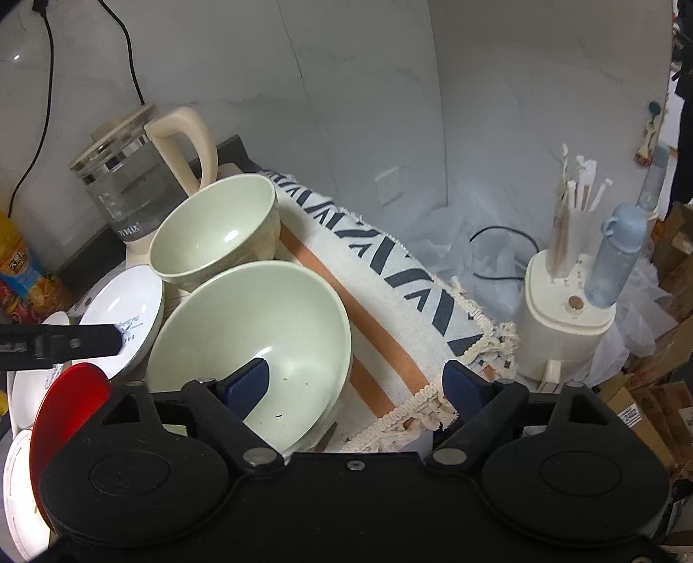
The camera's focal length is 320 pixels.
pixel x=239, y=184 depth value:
13.7 inches
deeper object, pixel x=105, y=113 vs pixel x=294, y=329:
Pixel x=105, y=113
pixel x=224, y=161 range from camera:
21.2 inches
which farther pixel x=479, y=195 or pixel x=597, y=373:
Pixel x=479, y=195
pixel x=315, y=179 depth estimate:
28.3 inches
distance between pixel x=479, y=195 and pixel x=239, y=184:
31.2 inches
